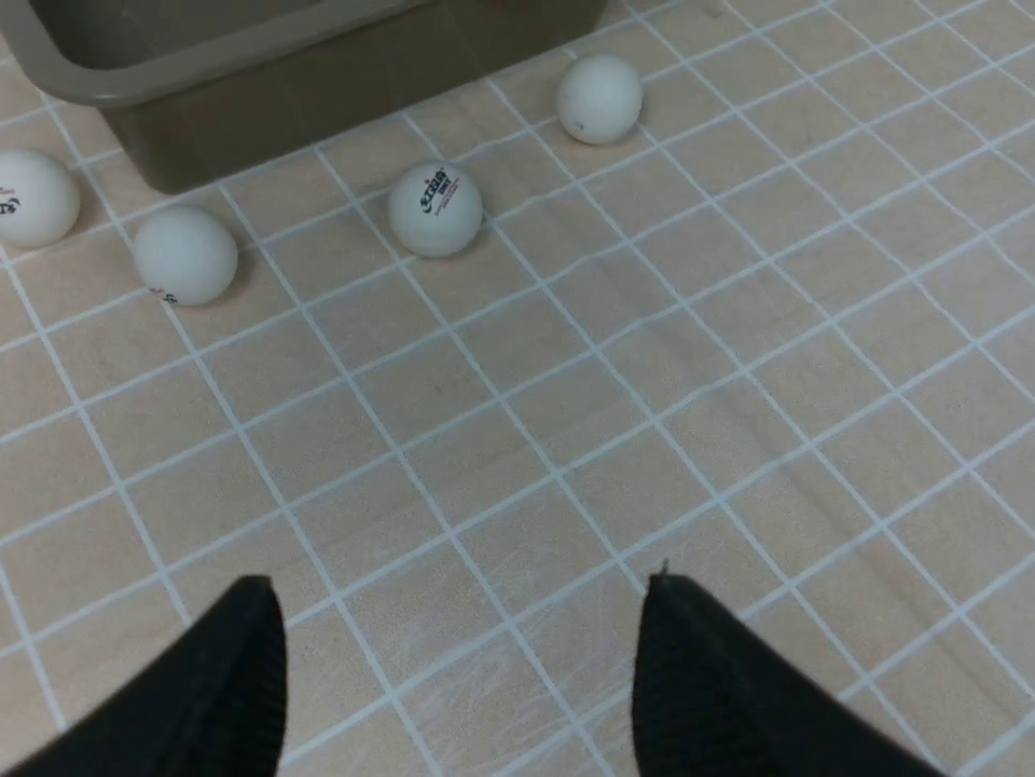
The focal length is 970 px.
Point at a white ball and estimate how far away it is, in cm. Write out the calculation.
Pixel: (28, 190)
Edge pixels: (17, 150), (39, 246)
Span in pixels = √((39 − 17)² + (246 − 150)²) = 98 px
Actual span ≈ 3.8 cm
Depth = focal length × actual span ÷ span in pixels = 970 × 3.8 ÷ 98 = 37.6 cm
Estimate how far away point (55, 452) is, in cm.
36.6
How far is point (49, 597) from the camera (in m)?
0.338
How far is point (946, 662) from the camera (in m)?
0.348
